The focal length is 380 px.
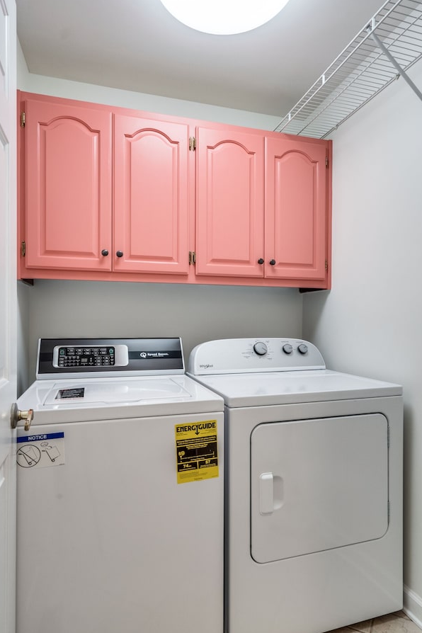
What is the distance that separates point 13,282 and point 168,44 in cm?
146

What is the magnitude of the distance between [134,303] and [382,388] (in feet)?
4.56

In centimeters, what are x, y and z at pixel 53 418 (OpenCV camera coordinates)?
(-51, 33, 121)

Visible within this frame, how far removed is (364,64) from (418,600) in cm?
247

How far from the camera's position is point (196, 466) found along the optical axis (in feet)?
4.39

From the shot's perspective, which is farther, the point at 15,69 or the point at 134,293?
the point at 134,293

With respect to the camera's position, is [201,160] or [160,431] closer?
[160,431]

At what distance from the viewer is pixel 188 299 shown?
2313mm

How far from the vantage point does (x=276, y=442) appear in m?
1.43

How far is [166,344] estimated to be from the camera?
2027 millimetres

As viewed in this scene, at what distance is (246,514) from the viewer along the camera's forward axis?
1.39 m

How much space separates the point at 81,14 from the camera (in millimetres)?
1649

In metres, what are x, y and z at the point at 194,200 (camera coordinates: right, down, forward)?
(-0.09, -0.60, 1.97)

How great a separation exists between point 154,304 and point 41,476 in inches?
48.2

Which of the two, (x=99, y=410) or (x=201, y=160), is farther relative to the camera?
(x=201, y=160)

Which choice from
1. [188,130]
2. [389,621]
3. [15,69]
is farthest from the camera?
[188,130]

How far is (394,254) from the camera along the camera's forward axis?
1.74 m

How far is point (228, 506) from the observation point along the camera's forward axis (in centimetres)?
139

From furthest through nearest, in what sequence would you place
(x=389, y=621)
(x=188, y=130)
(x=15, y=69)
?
(x=188, y=130), (x=389, y=621), (x=15, y=69)

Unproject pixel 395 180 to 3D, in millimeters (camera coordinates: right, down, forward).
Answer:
(849, -626, 1737)

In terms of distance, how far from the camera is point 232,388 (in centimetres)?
158

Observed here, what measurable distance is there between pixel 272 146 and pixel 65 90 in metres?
1.18

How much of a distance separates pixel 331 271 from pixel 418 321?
27.7 inches
